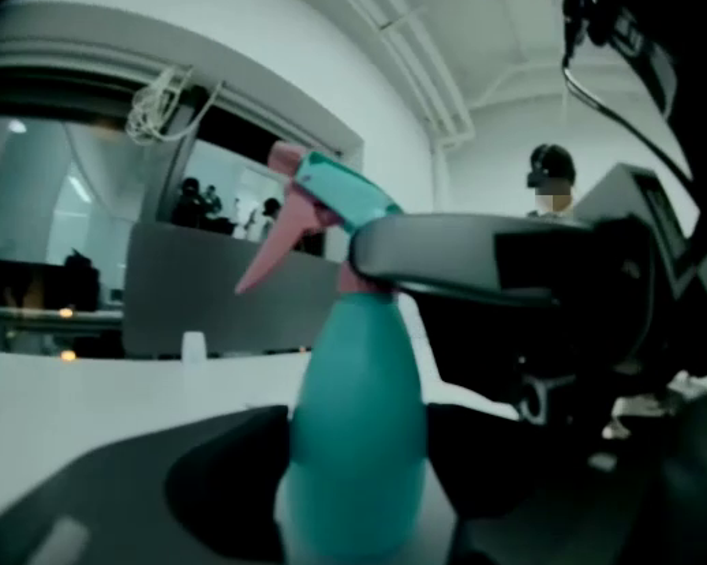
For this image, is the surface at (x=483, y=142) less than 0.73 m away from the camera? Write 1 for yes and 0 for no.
0
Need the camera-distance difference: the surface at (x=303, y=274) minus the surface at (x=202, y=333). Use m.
0.165 m
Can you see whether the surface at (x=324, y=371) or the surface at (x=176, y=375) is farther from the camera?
the surface at (x=176, y=375)
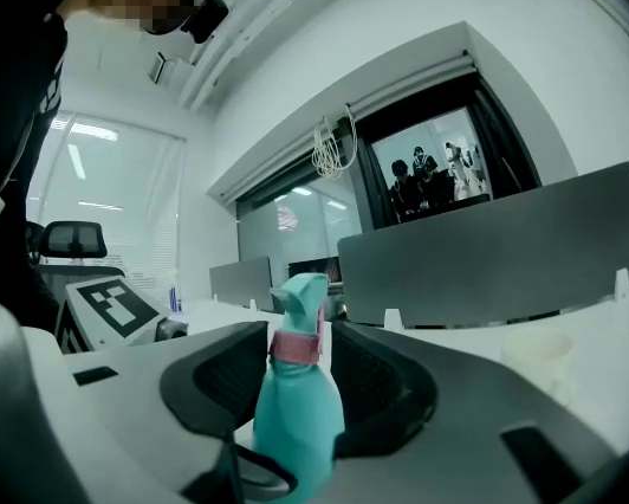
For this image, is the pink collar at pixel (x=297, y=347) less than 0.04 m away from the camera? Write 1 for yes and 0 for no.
0
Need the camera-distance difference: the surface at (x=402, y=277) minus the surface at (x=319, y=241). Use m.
-0.914 m
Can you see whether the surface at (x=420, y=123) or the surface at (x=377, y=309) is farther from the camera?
the surface at (x=420, y=123)
